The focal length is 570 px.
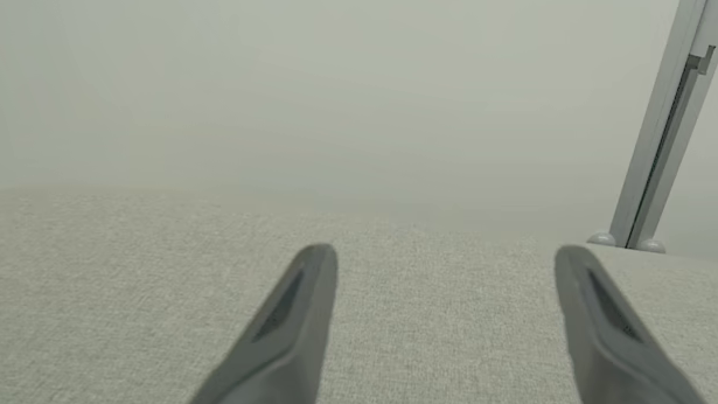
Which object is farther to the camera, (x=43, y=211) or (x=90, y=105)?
(x=90, y=105)

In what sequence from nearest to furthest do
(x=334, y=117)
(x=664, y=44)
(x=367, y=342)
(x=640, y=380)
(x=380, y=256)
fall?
(x=640, y=380)
(x=367, y=342)
(x=380, y=256)
(x=664, y=44)
(x=334, y=117)

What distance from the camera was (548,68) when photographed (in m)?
0.66

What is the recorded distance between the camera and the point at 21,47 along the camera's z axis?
792 millimetres

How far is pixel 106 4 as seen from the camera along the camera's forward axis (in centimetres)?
74.6

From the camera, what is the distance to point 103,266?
379 mm

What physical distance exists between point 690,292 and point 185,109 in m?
0.64

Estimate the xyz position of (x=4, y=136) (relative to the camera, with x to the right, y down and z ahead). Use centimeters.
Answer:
(-46.9, -8.8, 85.4)

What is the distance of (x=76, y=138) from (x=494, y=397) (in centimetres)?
73.0

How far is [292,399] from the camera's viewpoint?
3.19 inches

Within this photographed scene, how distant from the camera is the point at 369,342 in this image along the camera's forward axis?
0.31 metres

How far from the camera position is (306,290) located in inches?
3.64

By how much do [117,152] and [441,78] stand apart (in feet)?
1.46

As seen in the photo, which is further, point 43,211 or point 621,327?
point 43,211

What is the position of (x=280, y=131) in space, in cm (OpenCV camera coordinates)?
(-9.6, -9.1, 76.8)

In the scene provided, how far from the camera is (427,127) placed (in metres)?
0.73

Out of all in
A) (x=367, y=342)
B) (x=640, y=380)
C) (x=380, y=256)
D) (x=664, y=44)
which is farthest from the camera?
(x=664, y=44)

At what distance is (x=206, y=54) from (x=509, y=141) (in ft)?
1.27

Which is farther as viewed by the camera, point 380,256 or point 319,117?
point 319,117

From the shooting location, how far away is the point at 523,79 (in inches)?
26.60

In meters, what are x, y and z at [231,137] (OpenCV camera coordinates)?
(-0.160, -0.084, 0.786)

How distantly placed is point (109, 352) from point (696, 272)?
1.307 feet

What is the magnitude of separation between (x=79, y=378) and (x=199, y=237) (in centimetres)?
14.6
